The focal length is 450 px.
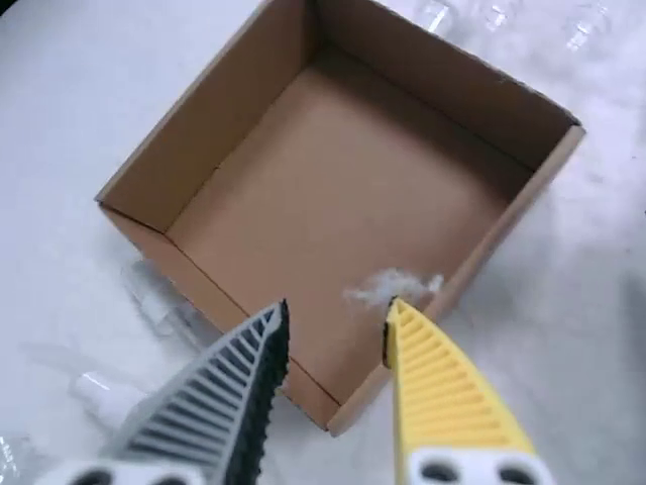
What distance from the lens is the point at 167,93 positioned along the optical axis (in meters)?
0.286

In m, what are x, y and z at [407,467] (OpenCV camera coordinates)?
(0.014, 0.038, 0.078)

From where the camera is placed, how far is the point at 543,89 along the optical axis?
23.8cm

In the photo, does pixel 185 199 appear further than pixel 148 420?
Yes

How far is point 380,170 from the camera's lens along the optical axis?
24.6 centimetres

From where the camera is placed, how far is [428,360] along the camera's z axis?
4.18 inches

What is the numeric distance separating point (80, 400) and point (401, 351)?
199mm

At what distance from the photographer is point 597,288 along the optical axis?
207mm

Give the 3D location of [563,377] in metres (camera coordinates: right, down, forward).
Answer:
(0.106, 0.059, 0.201)

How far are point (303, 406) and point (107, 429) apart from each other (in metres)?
0.121

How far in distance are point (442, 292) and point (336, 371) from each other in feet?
0.248

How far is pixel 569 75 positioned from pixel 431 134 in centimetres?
7.6

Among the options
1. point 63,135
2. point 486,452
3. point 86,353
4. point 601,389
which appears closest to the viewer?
point 486,452

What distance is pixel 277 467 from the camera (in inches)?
8.48

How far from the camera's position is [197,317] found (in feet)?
0.791

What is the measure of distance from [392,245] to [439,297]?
0.209 feet

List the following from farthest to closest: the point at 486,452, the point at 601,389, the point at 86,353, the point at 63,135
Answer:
the point at 63,135
the point at 86,353
the point at 601,389
the point at 486,452

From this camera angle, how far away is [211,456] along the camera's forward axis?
0.080 m

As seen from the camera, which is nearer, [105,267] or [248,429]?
[248,429]

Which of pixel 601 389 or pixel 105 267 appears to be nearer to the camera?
pixel 601 389

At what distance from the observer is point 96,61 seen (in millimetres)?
307

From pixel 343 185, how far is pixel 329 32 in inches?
3.66

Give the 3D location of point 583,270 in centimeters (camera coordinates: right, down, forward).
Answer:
(12.0, 1.3, 21.1)
